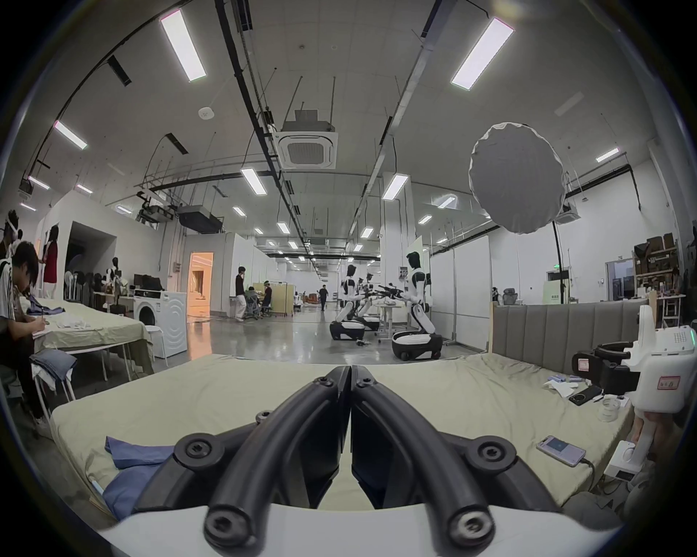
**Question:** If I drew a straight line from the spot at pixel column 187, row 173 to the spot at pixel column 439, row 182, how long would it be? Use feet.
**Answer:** About 31.2 feet

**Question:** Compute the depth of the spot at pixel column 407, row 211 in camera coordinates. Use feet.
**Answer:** About 22.1 feet

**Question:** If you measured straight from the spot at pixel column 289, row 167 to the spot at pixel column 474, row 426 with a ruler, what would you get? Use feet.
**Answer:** About 14.0 feet

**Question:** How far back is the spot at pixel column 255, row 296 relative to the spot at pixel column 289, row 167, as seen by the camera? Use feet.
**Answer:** About 10.2 feet

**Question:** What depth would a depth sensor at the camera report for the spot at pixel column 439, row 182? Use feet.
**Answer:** About 22.7 feet

